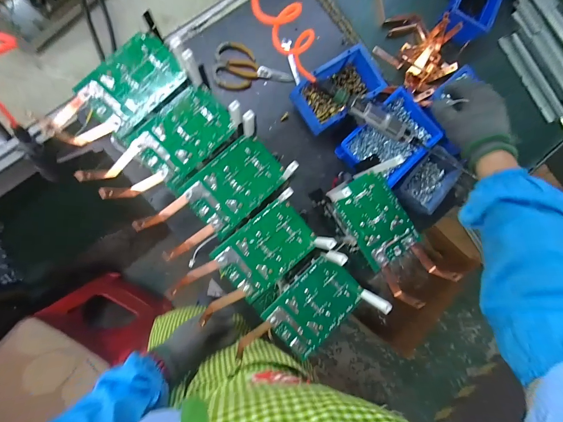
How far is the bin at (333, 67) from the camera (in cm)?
59.8
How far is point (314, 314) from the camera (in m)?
0.41
